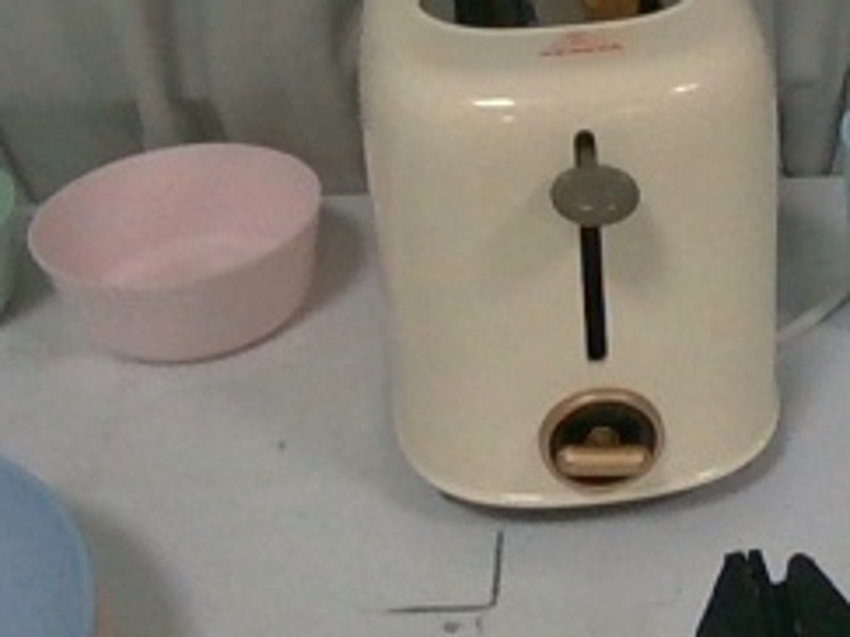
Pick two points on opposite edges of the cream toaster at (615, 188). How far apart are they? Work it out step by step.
Real span ≈ 12.2 cm
Edge pixels: (373, 192), (775, 187)
Span in pixels = √((775 − 373)² + (192 − 187)²) = 402 px
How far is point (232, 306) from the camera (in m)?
0.55
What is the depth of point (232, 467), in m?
0.50
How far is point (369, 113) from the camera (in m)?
0.42
